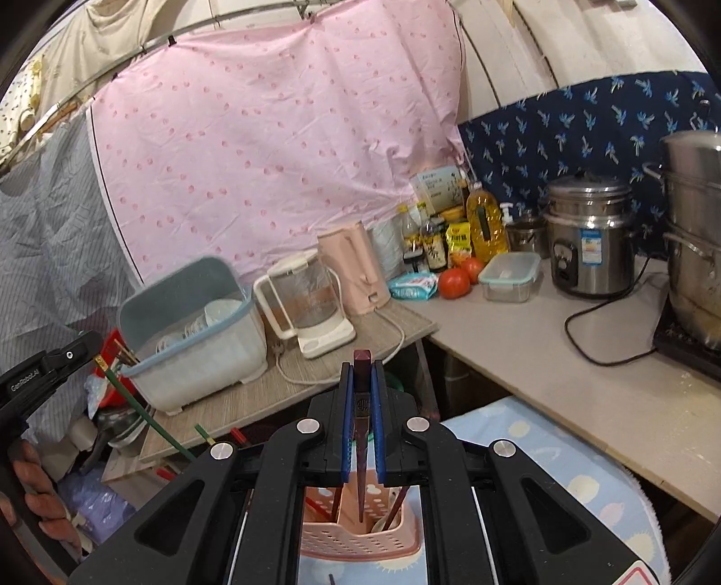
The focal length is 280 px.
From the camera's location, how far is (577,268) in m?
0.47

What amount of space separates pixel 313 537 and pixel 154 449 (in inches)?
20.43

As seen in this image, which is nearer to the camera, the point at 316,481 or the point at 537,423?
the point at 316,481

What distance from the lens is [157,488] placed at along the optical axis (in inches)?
20.07

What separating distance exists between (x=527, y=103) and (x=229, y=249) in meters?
1.04

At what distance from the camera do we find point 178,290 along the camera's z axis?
26.48 inches

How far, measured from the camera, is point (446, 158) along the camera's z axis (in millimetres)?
991

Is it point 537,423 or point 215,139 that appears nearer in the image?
point 537,423

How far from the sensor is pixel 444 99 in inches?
32.74

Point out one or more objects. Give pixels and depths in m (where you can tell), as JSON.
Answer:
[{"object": "dark maroon chopstick", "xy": [361, 428]}, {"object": "pale blue patterned cloth", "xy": [563, 455], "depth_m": 0.274}]

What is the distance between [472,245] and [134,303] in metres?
1.00

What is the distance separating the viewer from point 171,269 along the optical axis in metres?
0.70

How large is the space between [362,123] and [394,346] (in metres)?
0.76

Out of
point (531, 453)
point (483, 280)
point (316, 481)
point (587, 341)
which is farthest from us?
point (483, 280)

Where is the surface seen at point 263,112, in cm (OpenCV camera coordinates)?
(-30.5, -58.7, 67.6)

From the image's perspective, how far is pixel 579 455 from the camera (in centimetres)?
25.8

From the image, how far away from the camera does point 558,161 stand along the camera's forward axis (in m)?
0.63

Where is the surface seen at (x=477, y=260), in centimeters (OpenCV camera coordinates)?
(33.6, -12.5, 76.6)
